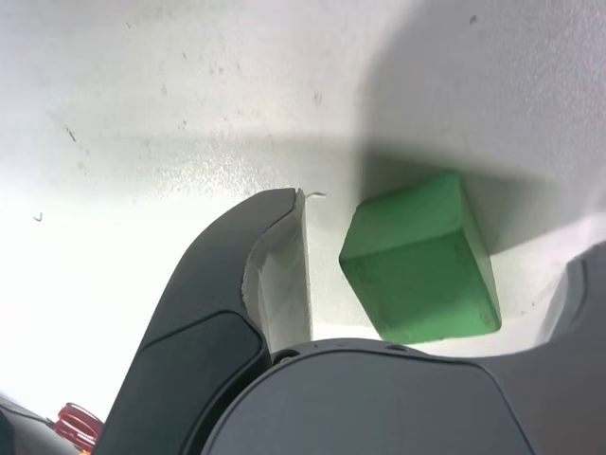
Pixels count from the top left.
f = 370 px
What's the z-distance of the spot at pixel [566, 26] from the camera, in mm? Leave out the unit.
102
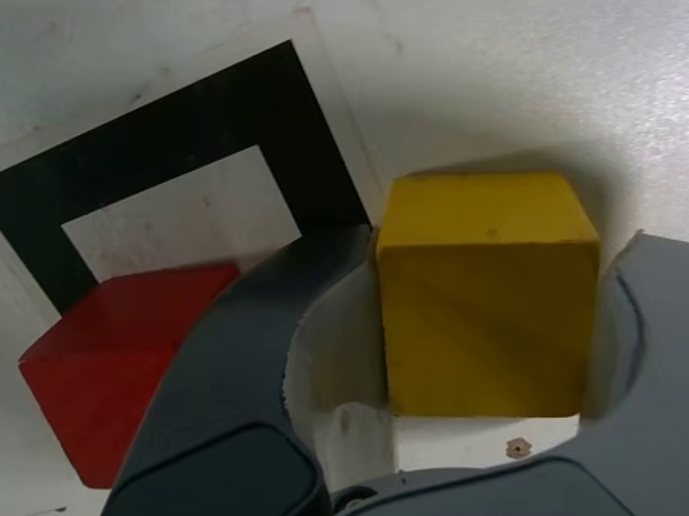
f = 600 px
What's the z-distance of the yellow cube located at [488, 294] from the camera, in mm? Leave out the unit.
106
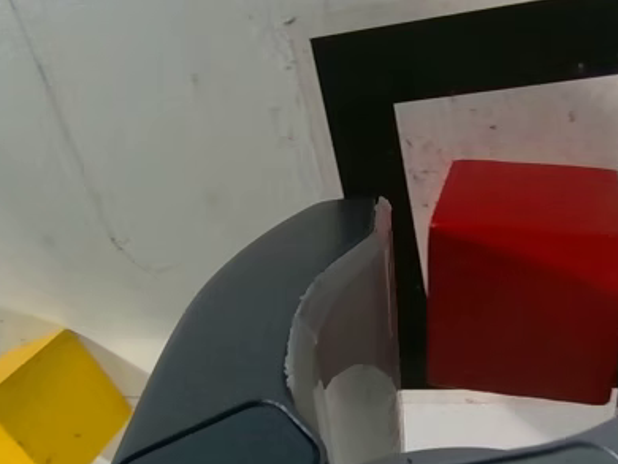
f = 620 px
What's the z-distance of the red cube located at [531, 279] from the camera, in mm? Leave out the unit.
113
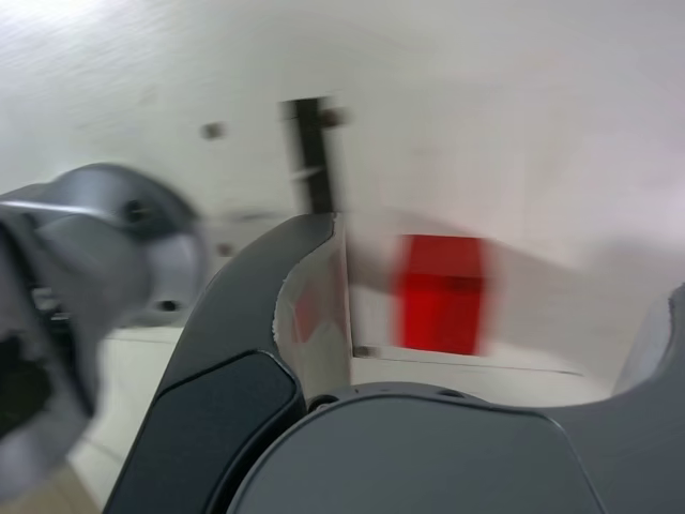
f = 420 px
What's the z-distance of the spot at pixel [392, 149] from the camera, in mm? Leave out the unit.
193
